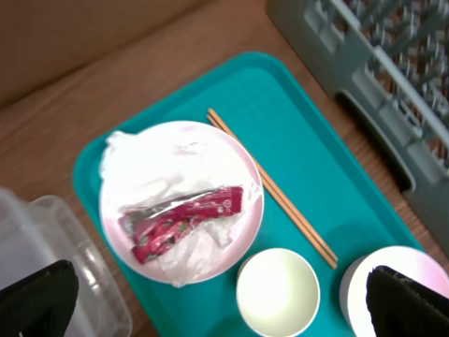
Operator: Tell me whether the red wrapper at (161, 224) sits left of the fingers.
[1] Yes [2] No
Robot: 1
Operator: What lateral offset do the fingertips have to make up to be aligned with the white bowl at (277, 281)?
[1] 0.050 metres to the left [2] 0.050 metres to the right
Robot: 2
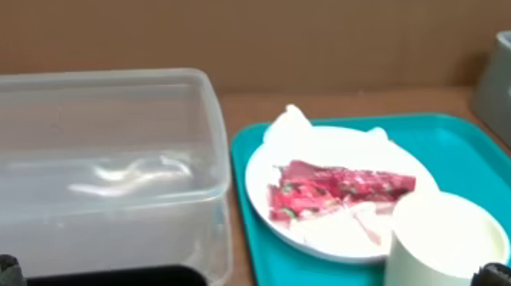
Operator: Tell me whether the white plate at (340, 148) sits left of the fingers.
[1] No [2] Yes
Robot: 1
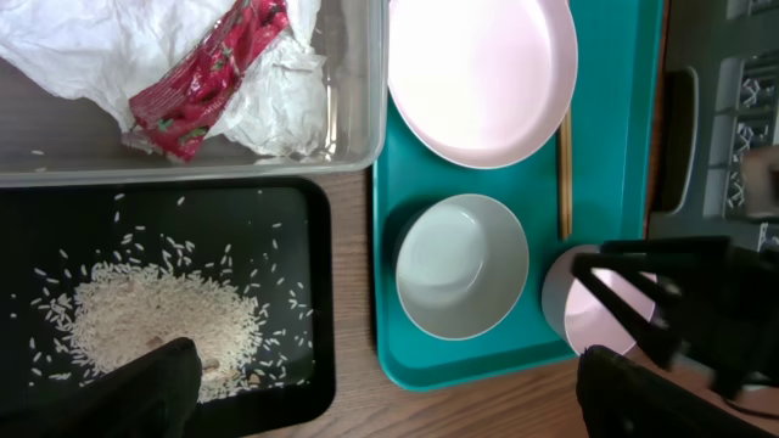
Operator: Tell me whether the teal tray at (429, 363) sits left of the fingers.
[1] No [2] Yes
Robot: 1
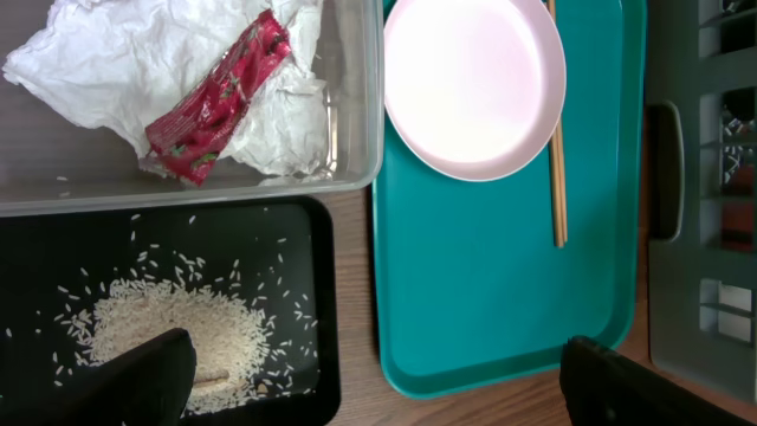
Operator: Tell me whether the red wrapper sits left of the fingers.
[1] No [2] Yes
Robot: 2
